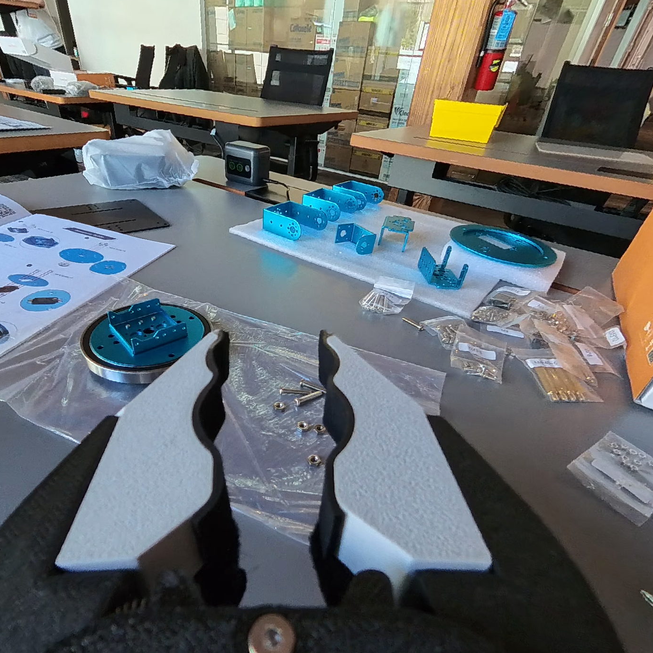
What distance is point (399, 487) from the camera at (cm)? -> Estimated at 7.4 centimetres.
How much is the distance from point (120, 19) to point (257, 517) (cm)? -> I'd say 702.1 centimetres.
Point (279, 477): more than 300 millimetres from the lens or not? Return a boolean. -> False
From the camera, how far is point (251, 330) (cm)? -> About 32.1 centimetres from the camera.
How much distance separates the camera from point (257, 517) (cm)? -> Depth: 17.7 centimetres.
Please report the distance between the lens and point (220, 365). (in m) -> That's 0.116 metres.
